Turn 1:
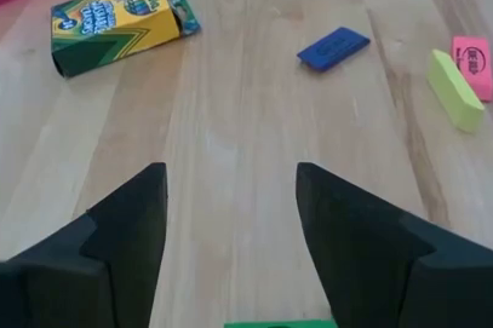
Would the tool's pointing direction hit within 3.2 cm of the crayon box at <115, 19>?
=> no
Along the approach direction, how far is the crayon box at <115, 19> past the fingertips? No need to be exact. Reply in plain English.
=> About 21 cm along the axis.
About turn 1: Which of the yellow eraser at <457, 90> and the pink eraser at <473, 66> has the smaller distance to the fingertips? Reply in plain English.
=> The yellow eraser is nearer.
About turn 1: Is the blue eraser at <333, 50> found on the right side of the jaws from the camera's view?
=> yes
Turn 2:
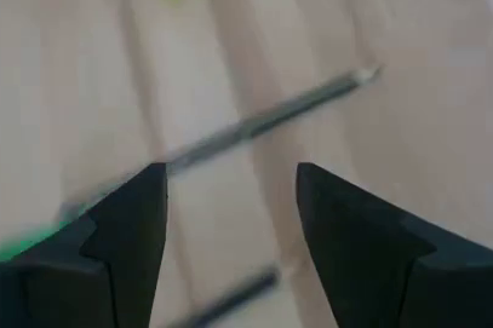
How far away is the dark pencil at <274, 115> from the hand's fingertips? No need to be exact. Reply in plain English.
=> About 9 cm.
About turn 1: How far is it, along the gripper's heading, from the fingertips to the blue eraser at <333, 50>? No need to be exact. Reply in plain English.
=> 16 cm.
